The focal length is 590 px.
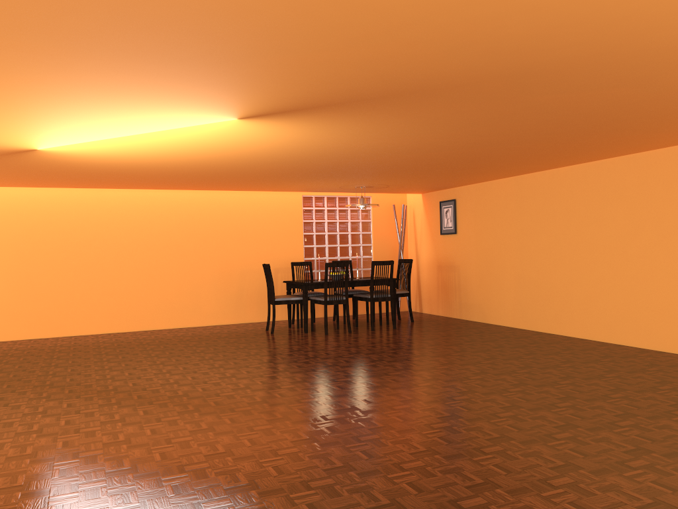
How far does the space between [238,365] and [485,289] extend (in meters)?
3.51

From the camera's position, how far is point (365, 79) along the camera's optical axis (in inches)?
107

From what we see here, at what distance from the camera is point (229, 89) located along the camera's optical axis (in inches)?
111

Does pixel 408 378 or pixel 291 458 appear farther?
pixel 408 378

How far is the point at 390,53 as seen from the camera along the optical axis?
7.76 ft

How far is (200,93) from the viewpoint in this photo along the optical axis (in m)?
2.88

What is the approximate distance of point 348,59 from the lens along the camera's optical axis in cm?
243

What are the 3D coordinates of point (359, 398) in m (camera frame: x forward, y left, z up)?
(3.67, -0.13, -0.90)

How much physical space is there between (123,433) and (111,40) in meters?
1.98

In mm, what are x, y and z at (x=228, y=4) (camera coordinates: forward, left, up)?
(1861, 352, 792)

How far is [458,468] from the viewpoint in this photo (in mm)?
2458

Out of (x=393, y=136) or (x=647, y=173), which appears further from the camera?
(x=647, y=173)

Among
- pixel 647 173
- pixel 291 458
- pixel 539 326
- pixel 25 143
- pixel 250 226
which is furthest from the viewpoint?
pixel 250 226

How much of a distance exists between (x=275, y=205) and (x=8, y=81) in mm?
5432

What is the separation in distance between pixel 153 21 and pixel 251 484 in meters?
1.77

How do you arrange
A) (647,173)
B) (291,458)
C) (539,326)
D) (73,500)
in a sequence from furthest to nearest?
(539,326), (647,173), (291,458), (73,500)

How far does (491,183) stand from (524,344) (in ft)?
7.31

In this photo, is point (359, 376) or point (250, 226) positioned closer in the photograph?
point (359, 376)

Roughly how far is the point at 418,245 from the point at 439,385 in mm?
4730

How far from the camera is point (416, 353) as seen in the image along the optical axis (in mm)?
5198

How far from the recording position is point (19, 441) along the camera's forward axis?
9.83 feet

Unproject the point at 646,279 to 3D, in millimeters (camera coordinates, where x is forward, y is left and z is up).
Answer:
(5104, -2674, -216)

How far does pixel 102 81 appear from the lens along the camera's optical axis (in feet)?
8.68
